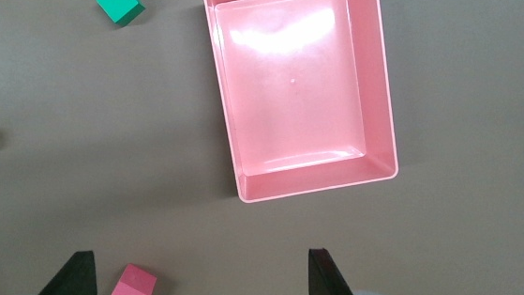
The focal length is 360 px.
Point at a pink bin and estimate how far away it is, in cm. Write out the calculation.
Pixel: (297, 41)
Edges: (221, 94), (385, 65)
Size in pixels = √((385 - 221)² + (94 - 65)²) = 167 px
True size ≈ 26.0 cm
Depth = focal length × true size / size in pixels = 360 × 26.0 / 167 = 56.0 cm
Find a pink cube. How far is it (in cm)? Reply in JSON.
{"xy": [133, 290], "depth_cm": 61.6}
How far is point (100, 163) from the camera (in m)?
0.644
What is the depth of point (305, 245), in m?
0.661
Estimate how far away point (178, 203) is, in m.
0.654
